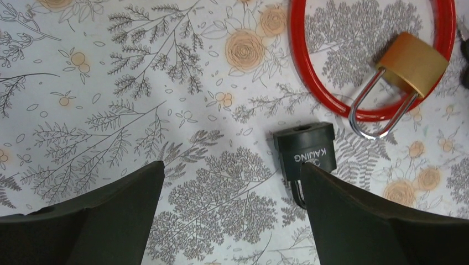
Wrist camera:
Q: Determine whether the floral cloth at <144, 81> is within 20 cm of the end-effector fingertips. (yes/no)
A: Yes
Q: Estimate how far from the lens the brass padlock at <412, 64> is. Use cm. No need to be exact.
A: Approximately 23 cm
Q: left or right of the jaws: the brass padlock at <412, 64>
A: Right
